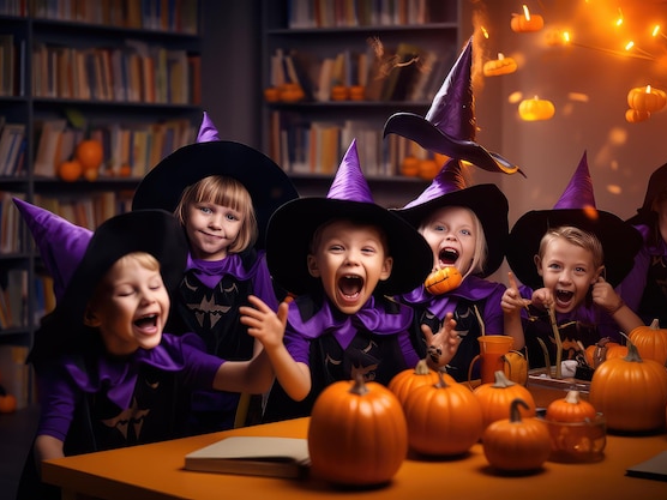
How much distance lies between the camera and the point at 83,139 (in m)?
7.09

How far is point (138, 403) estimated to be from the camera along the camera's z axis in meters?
2.82

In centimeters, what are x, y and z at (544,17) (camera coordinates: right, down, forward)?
(108, -120, 604)

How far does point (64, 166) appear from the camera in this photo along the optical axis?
6879 millimetres

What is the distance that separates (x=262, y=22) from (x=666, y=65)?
313 cm

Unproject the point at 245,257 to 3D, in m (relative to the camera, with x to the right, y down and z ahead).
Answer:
(-0.27, 0.02, 3.61)

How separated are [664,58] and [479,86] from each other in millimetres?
1135

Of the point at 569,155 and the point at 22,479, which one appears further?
the point at 569,155

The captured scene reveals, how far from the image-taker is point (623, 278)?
12.4 feet

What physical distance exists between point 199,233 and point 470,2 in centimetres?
369

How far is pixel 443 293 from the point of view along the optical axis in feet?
11.6

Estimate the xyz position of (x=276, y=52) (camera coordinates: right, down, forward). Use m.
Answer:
(-0.37, -1.28, 7.58)

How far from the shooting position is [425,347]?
3365mm

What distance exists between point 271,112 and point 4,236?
6.38ft

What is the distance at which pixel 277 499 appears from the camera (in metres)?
2.09

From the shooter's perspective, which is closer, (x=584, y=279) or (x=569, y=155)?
(x=584, y=279)

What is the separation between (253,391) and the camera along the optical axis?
282 centimetres

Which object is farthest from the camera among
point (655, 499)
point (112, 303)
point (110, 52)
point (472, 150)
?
point (110, 52)

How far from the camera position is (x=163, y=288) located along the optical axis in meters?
2.81

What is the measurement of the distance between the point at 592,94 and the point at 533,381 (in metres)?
3.05

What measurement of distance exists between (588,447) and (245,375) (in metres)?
0.85

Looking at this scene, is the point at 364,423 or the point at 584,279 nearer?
the point at 364,423

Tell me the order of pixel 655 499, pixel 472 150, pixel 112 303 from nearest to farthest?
pixel 655 499, pixel 112 303, pixel 472 150
